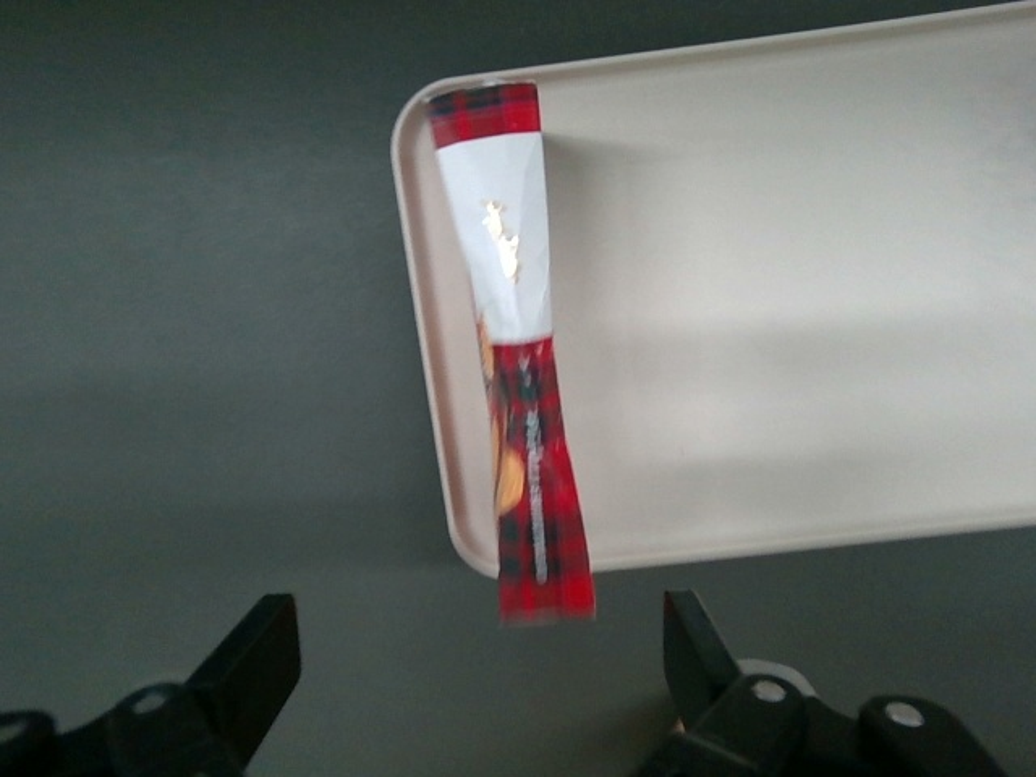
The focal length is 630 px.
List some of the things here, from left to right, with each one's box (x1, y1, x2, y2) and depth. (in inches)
white plastic tray: [393, 2, 1036, 575], 12.9 in
red plaid snack packet: [429, 83, 594, 622], 8.8 in

